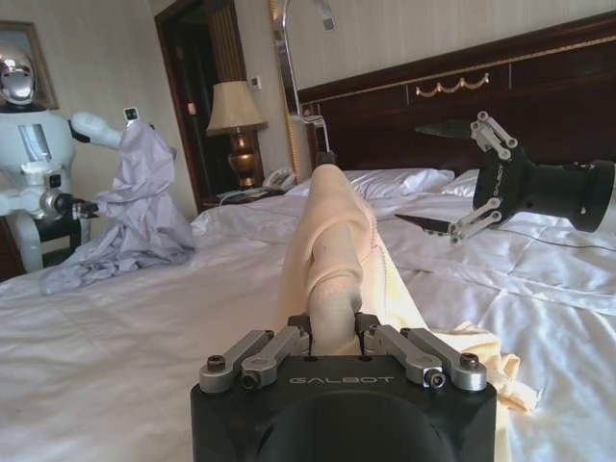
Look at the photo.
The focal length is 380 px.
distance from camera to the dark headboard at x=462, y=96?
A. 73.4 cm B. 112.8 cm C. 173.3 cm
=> C. 173.3 cm
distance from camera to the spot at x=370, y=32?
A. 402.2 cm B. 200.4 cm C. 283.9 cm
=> B. 200.4 cm
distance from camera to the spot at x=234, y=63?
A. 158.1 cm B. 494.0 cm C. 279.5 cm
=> C. 279.5 cm
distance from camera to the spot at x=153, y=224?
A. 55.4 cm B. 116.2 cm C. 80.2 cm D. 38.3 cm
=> B. 116.2 cm
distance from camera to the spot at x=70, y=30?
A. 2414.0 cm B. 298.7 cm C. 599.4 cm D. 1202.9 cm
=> B. 298.7 cm
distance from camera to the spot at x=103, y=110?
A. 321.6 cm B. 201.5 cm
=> A. 321.6 cm
